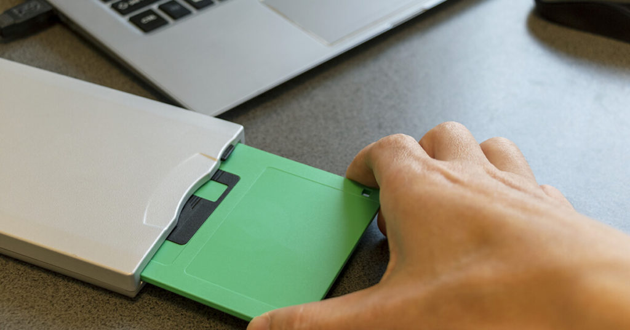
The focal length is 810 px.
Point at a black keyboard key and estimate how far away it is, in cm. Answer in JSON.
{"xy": [148, 20], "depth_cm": 37.7}
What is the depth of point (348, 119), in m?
0.356
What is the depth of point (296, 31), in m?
0.381
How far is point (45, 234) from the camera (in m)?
0.271
